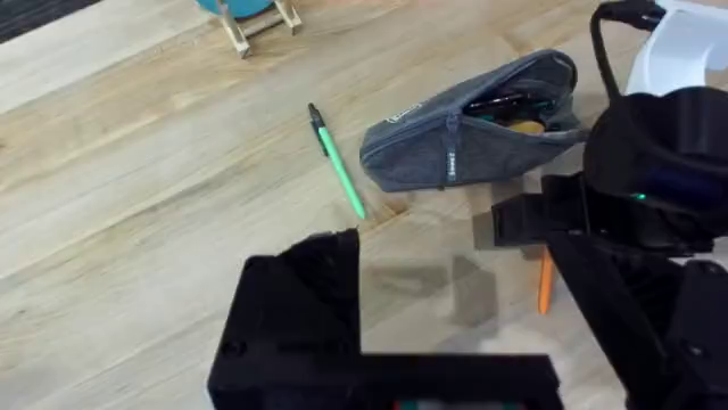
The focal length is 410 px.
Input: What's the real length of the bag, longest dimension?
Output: 0.23 m
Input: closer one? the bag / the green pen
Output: the bag
